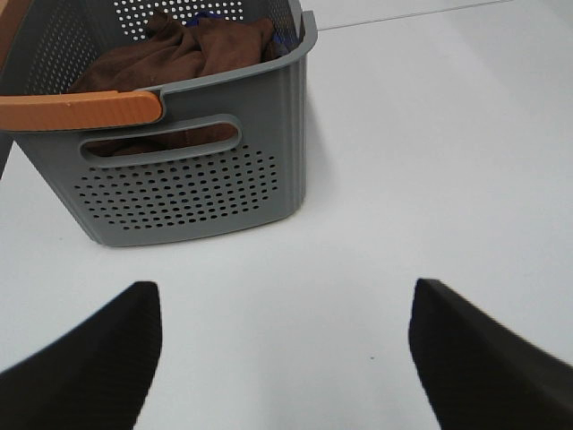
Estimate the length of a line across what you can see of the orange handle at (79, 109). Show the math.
True size ≈ 2.5 cm
Endpoints: (79, 93), (81, 129)
Size in pixels = √((81 - 79)² + (129 - 93)²) = 36 px
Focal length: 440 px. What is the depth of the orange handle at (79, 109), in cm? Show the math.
Depth = focal length × true size / size in pixels = 440 × 2.5 / 36 = 30.6 cm
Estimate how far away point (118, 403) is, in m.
0.09
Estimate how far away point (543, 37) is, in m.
0.65
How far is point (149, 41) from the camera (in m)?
0.52
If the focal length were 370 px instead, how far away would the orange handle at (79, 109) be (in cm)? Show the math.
Depth = focal length × true size / size in pixels = 370 × 2.5 / 36 = 25.7 cm
